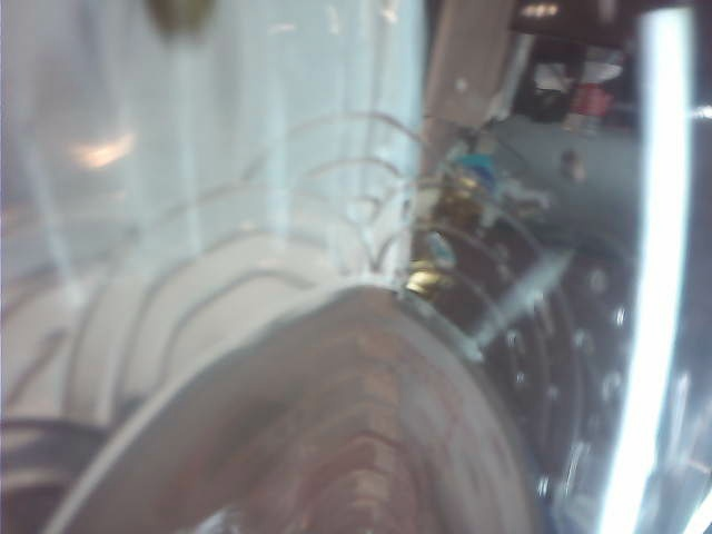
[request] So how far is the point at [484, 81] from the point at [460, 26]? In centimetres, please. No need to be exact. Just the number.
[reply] 6
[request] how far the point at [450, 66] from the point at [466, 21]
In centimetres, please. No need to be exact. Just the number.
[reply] 4
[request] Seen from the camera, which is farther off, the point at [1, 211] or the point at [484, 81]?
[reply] point at [484, 81]
